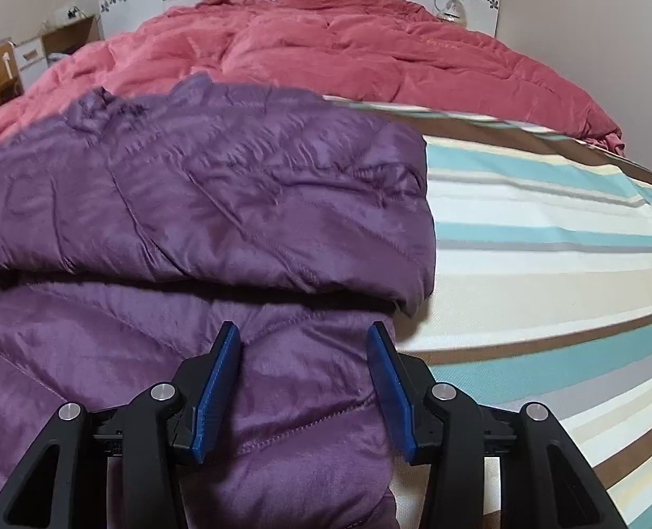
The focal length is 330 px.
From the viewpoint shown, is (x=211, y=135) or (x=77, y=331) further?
(x=211, y=135)

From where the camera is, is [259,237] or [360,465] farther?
[259,237]

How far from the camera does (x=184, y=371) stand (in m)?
0.080

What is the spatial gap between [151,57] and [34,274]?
2.111ft

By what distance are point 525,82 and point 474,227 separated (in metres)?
0.685

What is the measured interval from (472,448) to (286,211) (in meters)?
0.133

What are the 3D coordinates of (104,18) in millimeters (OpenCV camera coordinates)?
(-1565, -1768, 1431)

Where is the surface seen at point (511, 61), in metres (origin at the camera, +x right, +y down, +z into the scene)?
(0.565, -0.588, 0.715)

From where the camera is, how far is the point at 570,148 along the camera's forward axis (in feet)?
1.062

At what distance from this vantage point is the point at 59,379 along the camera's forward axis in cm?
9.0

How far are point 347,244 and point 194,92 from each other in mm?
253

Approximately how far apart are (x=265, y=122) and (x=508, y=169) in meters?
0.224

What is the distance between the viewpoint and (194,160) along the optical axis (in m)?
0.197

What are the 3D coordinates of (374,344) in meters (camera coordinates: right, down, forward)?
(0.015, 0.025, 0.101)

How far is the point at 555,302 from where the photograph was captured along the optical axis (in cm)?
17.3

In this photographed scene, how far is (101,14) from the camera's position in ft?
4.590

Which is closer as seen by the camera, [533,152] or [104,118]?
[104,118]

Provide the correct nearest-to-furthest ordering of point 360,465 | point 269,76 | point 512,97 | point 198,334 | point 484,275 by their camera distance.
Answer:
point 360,465 → point 198,334 → point 484,275 → point 269,76 → point 512,97

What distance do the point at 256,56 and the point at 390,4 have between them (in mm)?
1447

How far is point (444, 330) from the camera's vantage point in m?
0.159

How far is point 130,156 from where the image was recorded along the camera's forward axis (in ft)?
0.664

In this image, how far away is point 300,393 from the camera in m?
0.106

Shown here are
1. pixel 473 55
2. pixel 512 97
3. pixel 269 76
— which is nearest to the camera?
pixel 269 76
